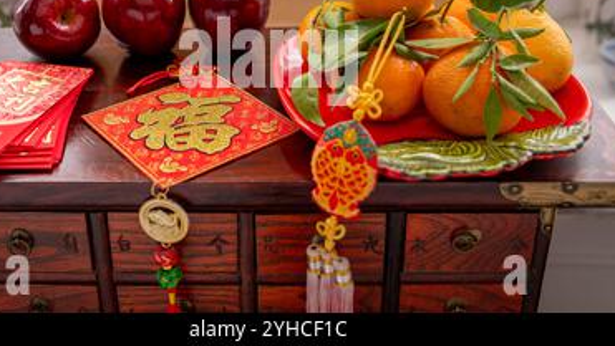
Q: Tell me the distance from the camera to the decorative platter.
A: Close to 102.9 cm.
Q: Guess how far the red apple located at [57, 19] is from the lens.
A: It's 116.5 cm away.
